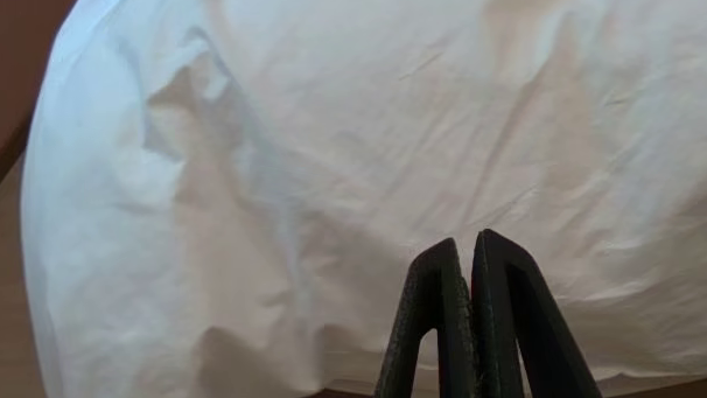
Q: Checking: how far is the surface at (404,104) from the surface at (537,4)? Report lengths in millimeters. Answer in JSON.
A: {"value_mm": 108}
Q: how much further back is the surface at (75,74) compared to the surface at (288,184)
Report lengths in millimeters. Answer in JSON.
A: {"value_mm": 107}
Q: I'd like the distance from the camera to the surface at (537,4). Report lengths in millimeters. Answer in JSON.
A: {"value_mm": 501}
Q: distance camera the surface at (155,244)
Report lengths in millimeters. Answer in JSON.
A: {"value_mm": 514}
